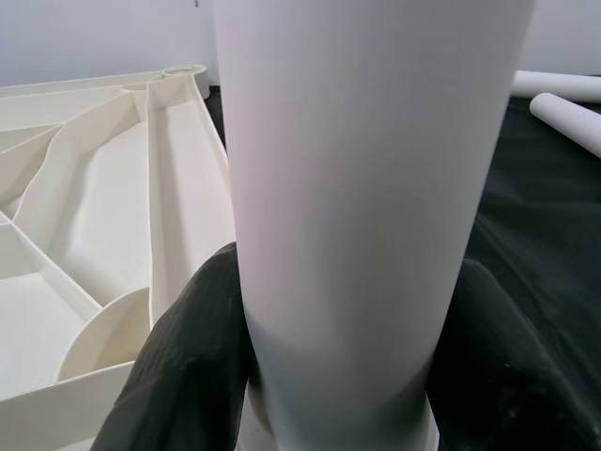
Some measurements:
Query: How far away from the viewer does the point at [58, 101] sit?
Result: roughly 0.363 metres
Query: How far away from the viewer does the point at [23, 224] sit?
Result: roughly 0.202 metres
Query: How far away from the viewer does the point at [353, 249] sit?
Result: roughly 0.052 metres
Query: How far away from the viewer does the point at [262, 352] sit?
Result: roughly 0.062 metres
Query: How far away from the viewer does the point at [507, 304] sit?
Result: roughly 0.062 metres
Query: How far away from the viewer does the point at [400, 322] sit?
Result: roughly 0.055 metres
